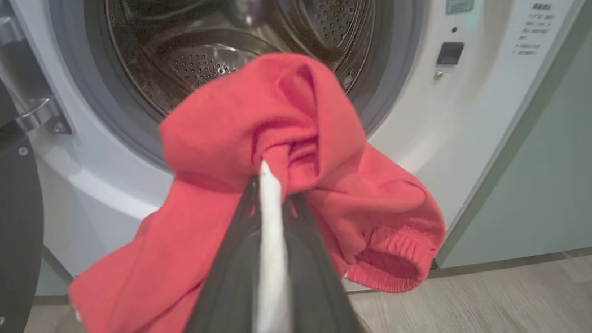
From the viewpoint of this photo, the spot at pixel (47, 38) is 8.5in away.
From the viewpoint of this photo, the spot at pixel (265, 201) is 3.1in away.
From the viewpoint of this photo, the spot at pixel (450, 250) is 20.0in away.
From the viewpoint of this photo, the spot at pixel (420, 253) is 6.5in away.
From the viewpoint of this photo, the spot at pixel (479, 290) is 24.0in away.
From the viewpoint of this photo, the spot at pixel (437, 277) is 24.8in away.
